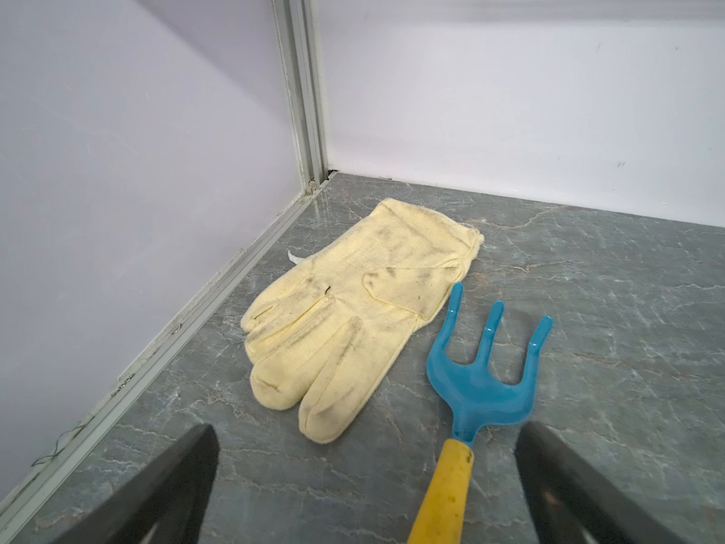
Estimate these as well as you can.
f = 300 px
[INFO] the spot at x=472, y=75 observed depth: 0.37 m
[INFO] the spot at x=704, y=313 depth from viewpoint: 0.25 m
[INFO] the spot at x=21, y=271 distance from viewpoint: 0.20 m
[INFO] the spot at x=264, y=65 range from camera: 0.39 m
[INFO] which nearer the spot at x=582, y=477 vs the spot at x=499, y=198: the spot at x=582, y=477
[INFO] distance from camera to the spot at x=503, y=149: 0.40 m
